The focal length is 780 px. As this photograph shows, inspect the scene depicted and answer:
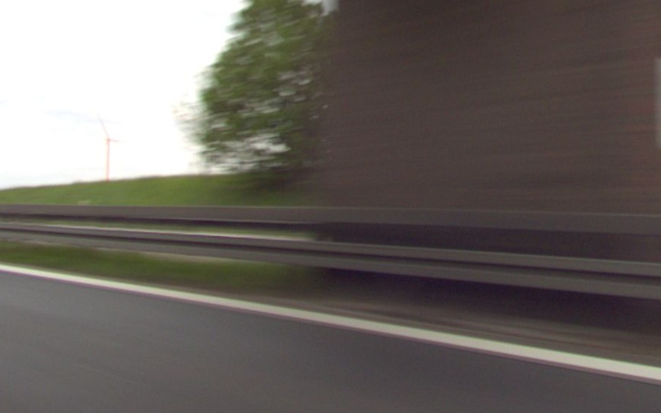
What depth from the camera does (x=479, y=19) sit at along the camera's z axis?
28.7 feet

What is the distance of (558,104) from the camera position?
782 centimetres

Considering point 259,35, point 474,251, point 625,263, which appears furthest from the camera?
point 259,35

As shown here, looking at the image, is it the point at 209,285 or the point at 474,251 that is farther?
the point at 209,285

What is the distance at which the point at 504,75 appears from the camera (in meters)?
8.48

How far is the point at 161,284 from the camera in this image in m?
12.1

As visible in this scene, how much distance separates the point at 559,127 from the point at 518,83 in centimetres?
76

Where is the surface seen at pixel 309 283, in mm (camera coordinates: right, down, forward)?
(-263, 1033, 11024)

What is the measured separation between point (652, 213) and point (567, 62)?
6.52 ft

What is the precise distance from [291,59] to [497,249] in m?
32.9

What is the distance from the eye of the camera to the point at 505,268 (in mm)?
7622

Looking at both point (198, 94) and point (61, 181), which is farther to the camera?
point (61, 181)

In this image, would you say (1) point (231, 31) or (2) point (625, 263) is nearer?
(2) point (625, 263)

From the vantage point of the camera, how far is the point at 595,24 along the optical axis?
24.7 feet

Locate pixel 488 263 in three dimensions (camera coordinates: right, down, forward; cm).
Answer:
(161, 58, 783)

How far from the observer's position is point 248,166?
145 ft

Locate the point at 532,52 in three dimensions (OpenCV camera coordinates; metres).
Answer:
(2.17, -1.61, 8.11)

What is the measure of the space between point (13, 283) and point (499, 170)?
801 centimetres

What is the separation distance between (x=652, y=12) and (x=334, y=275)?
521 centimetres

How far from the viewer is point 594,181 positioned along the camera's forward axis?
24.6ft

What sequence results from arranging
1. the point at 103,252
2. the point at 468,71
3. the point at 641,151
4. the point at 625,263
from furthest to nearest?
the point at 103,252, the point at 468,71, the point at 641,151, the point at 625,263

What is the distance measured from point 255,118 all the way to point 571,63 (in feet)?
110

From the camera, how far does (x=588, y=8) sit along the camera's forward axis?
7.62 meters
